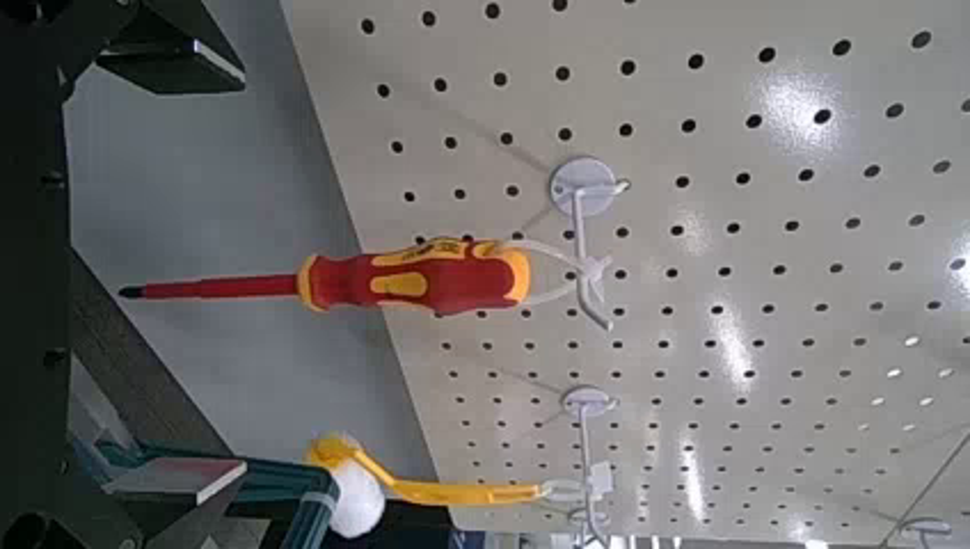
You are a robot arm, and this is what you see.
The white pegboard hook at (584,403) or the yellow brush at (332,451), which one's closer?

yellow brush

